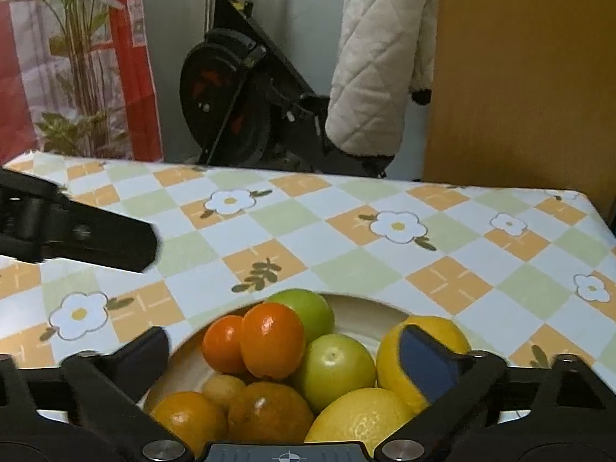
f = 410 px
is a 6 centimeters opening between the fingers wide enough for the larger orange located at x=271, y=330?
Yes
Toward the larger orange located at x=271, y=330: must the yellow lemon-like fruit located at x=368, y=417 shift left or right in the frame?
left
To drag the yellow lemon-like fruit located at x=368, y=417 across to the plate located at x=362, y=318, does it go up or down in the image?
up
Which is true of the yellow lemon-like fruit located at x=368, y=417 compared with the plate located at x=362, y=318: it is farther from the camera, or it is closer to the camera?
closer
Which 3D move takes the plate located at x=362, y=318 to the green apple-like fruit located at x=337, y=365, stated as camera left/right, up/down and forward/back distances? In centimeters, please.
left by 2.4 / down by 1.3 / back by 6.1
